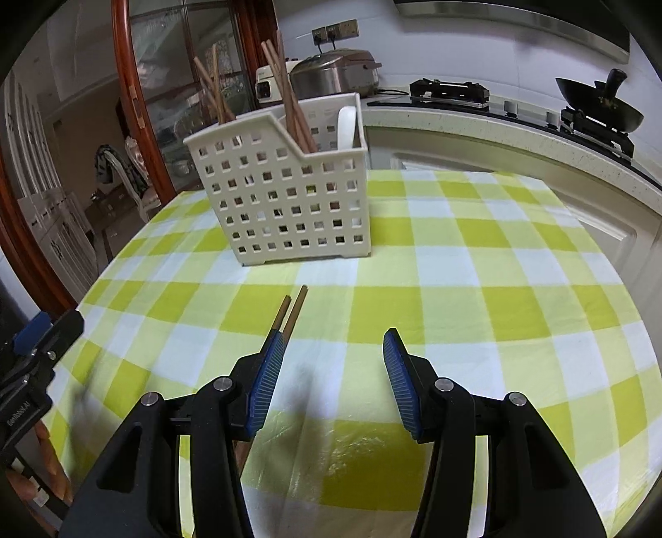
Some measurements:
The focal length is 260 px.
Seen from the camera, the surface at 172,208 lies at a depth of 47.6 cm.
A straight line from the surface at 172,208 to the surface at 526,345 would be 63.3 cm long.
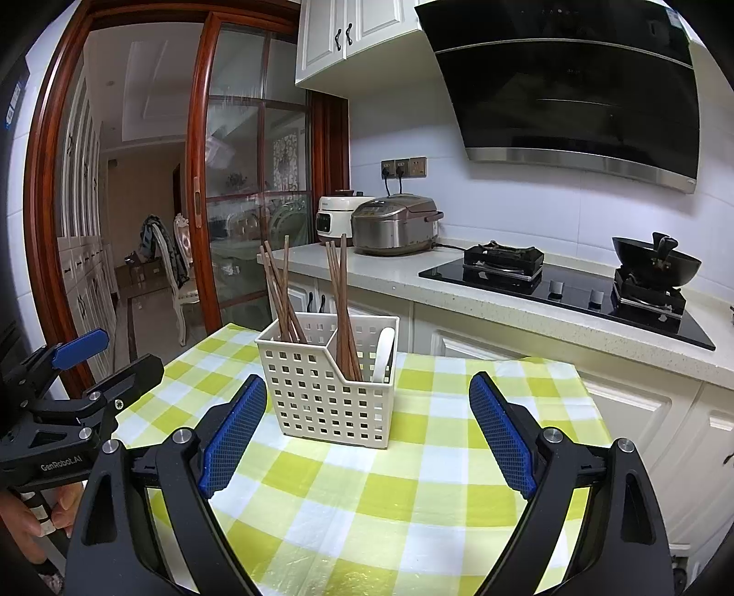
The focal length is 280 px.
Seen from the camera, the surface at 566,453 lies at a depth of 6.4 cm.
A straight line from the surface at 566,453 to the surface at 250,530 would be 29.3 cm long.
